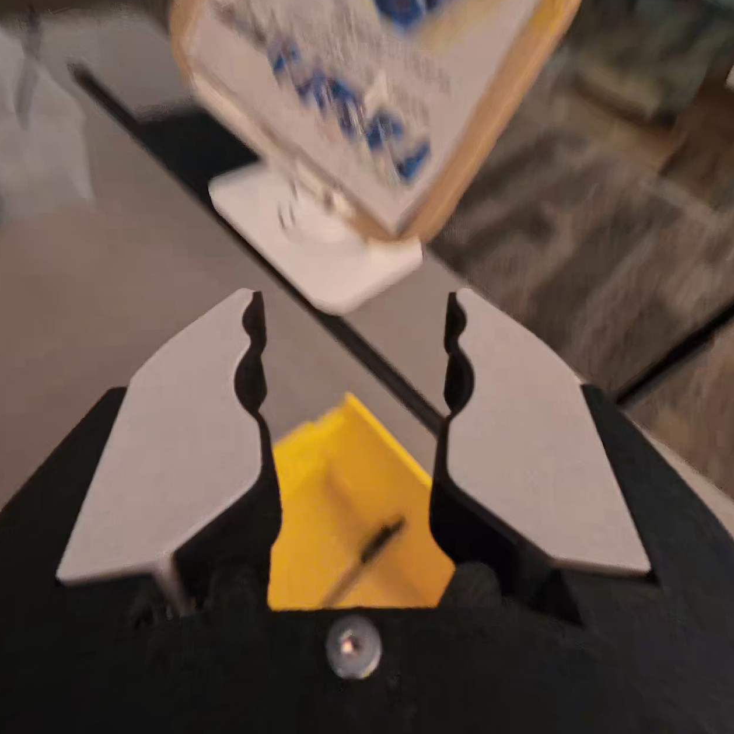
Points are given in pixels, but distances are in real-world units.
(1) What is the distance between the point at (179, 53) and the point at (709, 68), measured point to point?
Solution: 192.5in
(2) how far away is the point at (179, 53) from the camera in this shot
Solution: 16.6in
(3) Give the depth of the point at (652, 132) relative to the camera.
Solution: 104.3in
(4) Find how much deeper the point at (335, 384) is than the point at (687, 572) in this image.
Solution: 14.7in
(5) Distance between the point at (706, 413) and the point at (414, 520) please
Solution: 61.9in
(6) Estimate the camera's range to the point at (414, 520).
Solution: 12.7in
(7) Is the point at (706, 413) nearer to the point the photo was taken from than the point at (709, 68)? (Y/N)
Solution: Y
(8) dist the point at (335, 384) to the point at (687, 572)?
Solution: 14.9in
